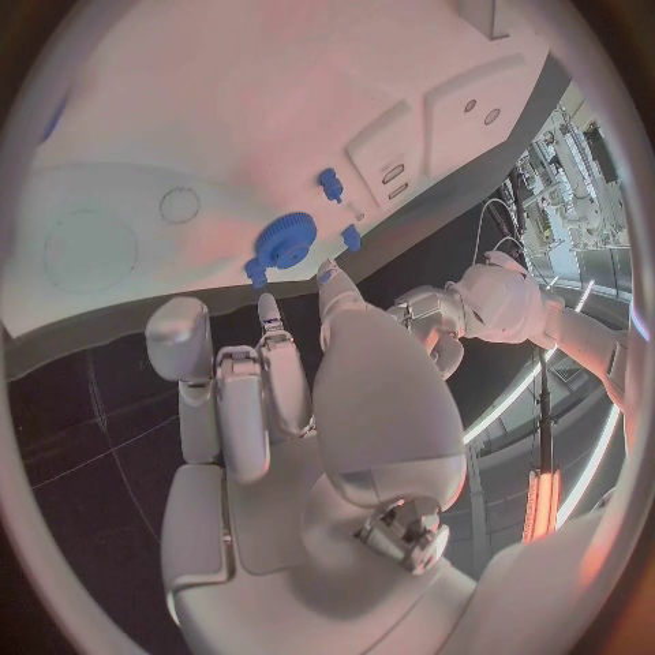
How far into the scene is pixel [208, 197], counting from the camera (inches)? Relative to the camera, pixel [208, 197] sits at a depth of 3.3 inches.
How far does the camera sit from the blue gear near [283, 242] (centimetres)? From the lens, the blue gear near [283, 242] is about 15.0 centimetres away.
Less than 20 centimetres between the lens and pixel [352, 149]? yes
